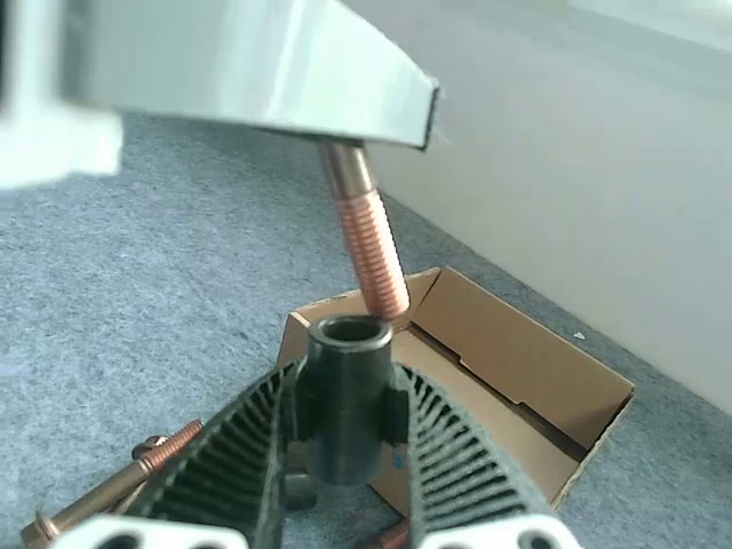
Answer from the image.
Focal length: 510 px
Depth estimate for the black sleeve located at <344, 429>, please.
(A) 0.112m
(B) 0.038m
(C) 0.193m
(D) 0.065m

A

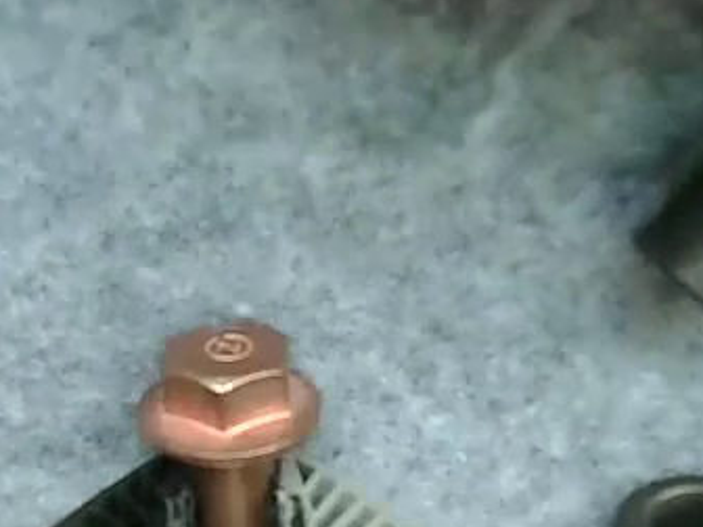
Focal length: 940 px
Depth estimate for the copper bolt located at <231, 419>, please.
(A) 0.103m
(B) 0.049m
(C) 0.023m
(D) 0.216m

A

